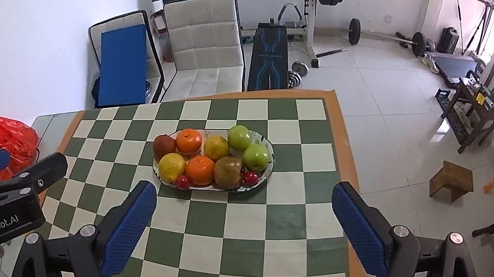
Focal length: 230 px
[request] will need to grip the lemon, how wide is it
(in m)
[reply] 0.055 meters
[request] Say which is more distant from the camera: the checkered tablecloth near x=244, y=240 or the oval plate.
[reply] the oval plate
[request] Depth to the dark red apple, please. (in m)
[reply] 0.467 meters
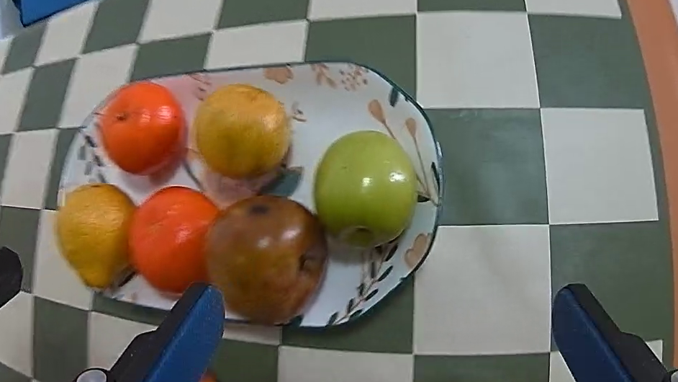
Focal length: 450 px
[request] will need to grip the shiny green apple, how wide is it
(in m)
[reply] 0.050 meters
[request] Depth to the shiny green apple, please. (in m)
[reply] 0.207 meters
